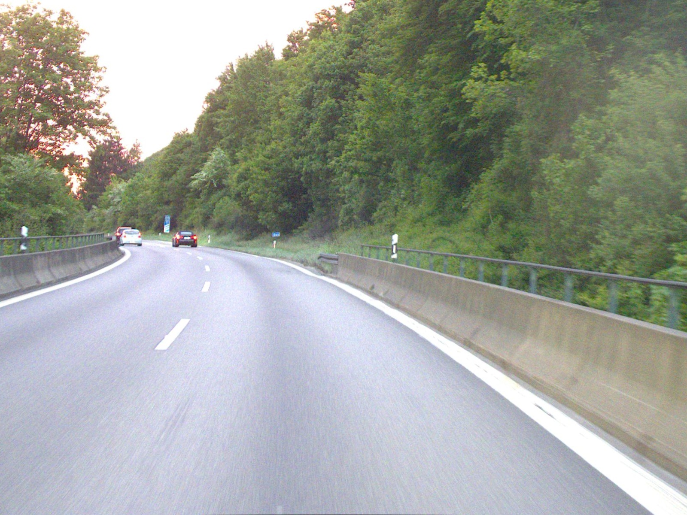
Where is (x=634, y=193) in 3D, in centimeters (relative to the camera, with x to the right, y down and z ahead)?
(725, -158, 3671)

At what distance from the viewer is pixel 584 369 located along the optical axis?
13.6 meters

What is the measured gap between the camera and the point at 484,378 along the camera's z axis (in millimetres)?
15284

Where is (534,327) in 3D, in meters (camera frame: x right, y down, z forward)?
(2.17, 0.79, 16.75)

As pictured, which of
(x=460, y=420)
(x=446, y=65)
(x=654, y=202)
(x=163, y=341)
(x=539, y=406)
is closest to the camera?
(x=460, y=420)

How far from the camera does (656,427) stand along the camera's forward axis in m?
10.4

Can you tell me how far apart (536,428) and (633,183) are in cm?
2785

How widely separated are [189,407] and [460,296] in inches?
447

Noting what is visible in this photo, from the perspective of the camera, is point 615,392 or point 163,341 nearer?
point 615,392

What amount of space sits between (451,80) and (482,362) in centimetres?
4870

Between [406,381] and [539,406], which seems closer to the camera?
[539,406]

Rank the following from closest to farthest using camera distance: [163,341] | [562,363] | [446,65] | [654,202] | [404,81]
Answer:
[562,363] → [163,341] → [654,202] → [446,65] → [404,81]

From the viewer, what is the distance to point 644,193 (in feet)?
124

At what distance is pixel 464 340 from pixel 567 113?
2848cm

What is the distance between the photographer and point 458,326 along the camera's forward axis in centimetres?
2203

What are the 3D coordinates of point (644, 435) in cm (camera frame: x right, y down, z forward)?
(216, 127, 1058)

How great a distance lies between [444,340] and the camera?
19.9 meters

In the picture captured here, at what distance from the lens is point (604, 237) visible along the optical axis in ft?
127

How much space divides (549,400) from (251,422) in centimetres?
306

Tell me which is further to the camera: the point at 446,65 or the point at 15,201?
the point at 15,201

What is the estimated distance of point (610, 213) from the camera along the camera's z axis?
45.3 metres

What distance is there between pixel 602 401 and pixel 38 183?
6918 cm

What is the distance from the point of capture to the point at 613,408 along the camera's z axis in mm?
11787
